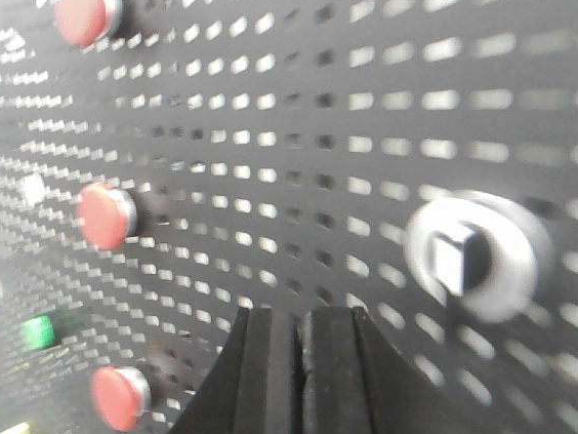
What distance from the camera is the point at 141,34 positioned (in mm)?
260

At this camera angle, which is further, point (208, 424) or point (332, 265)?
point (332, 265)

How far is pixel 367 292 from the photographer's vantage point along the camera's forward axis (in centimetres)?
19.8

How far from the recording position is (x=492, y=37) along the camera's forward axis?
0.490ft

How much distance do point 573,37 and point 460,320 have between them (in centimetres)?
9.4

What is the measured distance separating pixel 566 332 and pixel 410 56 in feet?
0.324

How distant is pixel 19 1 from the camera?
34.6 cm

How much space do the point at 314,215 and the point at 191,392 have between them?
14.8cm

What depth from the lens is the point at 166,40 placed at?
0.248 metres

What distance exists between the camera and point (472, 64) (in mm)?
154

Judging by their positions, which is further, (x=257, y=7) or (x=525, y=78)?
(x=257, y=7)

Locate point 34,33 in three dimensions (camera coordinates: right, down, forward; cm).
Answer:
(-16.9, -12.2, 34.1)

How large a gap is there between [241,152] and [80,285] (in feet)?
0.690

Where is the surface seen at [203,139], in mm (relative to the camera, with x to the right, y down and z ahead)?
(-41, -38, 245)

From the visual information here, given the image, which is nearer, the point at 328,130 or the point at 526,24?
the point at 526,24

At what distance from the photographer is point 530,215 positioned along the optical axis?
5.99 inches

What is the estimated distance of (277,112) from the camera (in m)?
0.210

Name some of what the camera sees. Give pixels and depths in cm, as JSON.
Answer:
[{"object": "knob", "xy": [471, 258], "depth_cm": 14.6}]
